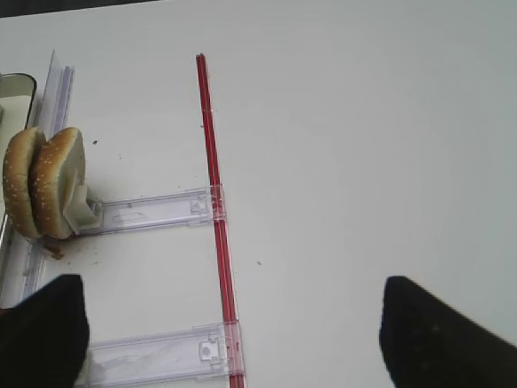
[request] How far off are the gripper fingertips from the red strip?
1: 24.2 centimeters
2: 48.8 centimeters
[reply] 1: 24.2 centimeters
